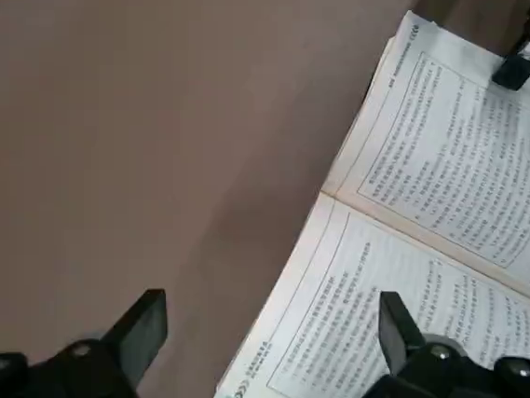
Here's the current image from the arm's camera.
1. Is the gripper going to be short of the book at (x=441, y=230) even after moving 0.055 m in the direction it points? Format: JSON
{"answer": true}
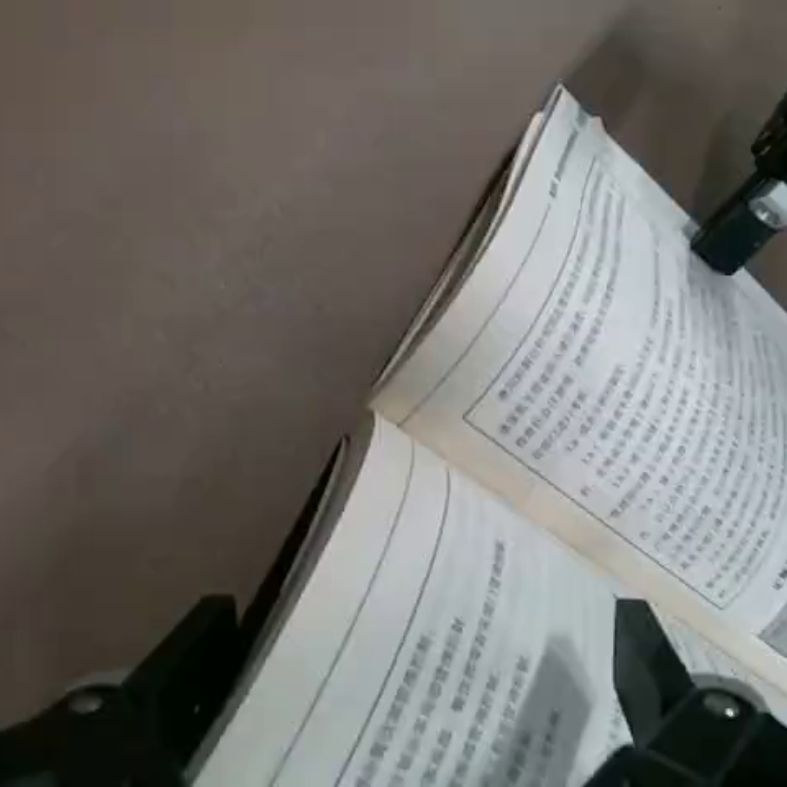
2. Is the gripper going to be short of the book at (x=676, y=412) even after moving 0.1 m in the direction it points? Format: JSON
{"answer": false}
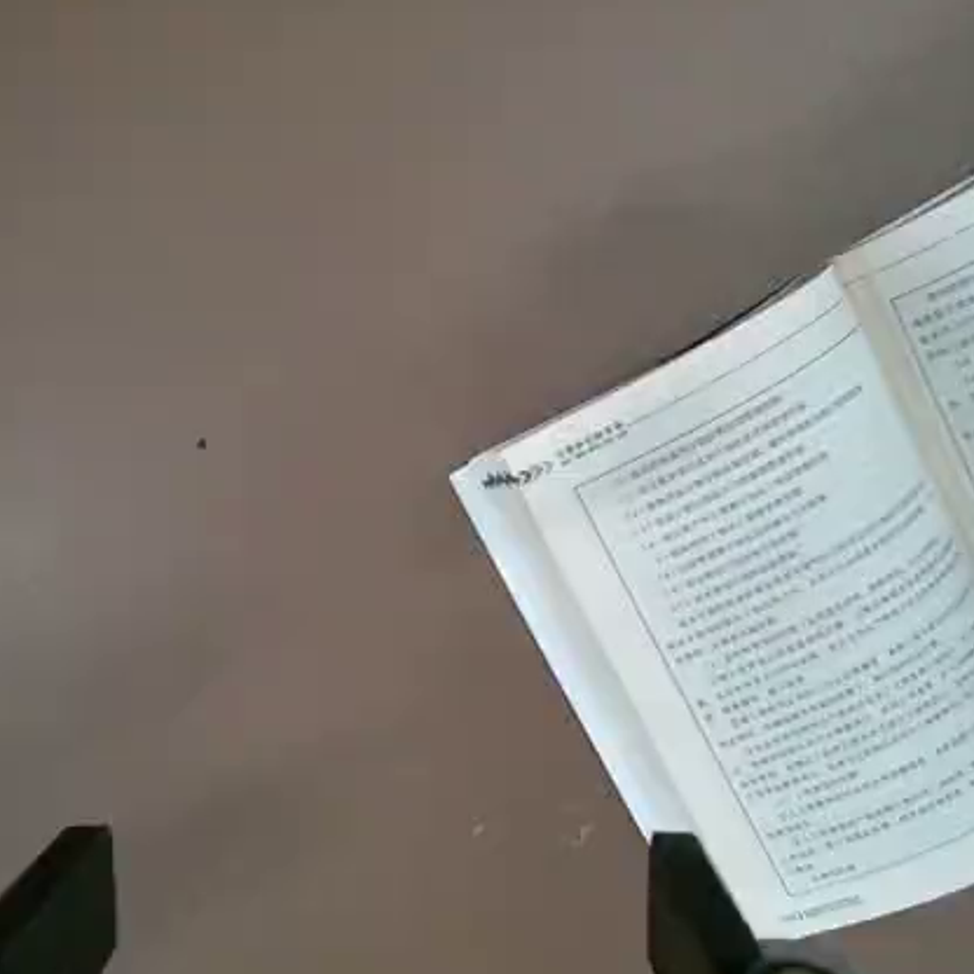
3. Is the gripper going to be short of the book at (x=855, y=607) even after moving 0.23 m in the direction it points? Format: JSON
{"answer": false}
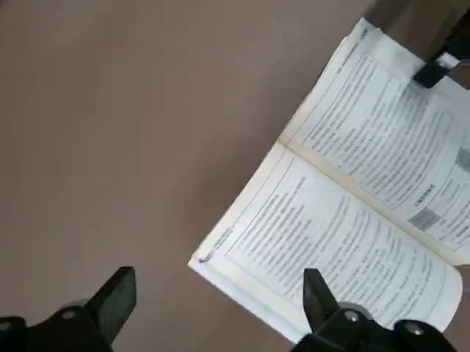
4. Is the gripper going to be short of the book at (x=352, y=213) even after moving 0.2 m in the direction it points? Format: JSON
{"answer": false}
